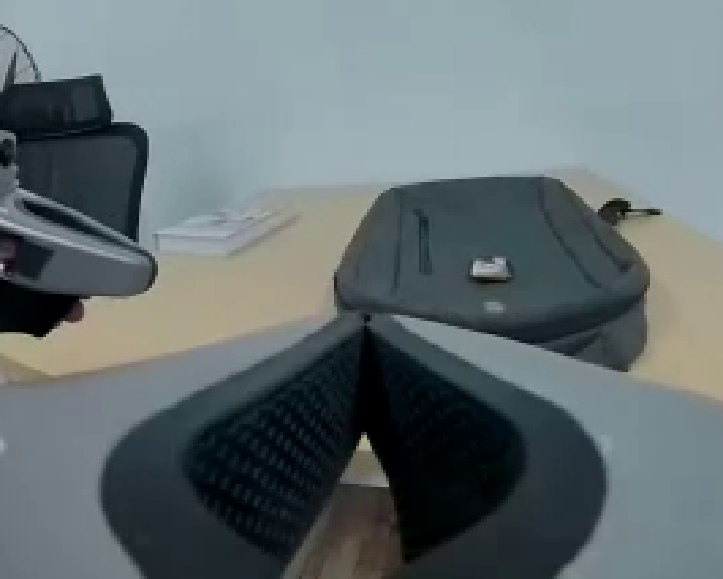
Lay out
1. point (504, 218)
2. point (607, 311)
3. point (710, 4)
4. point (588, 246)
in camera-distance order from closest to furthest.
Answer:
point (607, 311) → point (588, 246) → point (504, 218) → point (710, 4)

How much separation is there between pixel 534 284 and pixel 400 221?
22.6cm

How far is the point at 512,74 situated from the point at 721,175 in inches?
27.57

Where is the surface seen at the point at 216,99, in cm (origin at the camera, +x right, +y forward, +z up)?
(-48.8, 119.5, 58.9)

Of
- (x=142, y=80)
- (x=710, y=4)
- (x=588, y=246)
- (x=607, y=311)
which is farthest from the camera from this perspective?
(x=142, y=80)

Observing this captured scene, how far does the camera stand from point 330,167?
1.201 m

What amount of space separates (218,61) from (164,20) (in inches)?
11.13

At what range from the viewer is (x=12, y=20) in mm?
1275

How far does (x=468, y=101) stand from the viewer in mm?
1018

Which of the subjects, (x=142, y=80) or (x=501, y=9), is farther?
(x=142, y=80)

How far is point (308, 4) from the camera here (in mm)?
988

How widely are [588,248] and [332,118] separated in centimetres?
89.8

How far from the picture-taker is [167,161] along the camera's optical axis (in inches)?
52.87

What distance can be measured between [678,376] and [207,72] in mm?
1380

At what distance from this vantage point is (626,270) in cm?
36.0

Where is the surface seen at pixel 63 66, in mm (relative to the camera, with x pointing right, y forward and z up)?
(-1255, 1297, 798)

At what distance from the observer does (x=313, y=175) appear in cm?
122.6

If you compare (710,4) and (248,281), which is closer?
(248,281)

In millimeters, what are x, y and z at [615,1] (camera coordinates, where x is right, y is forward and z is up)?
(703, 793, 704)

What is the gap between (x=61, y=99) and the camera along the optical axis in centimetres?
85.8

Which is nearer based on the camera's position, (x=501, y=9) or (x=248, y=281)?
(x=248, y=281)

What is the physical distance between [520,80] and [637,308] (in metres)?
0.880

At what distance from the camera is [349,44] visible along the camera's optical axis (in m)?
1.018
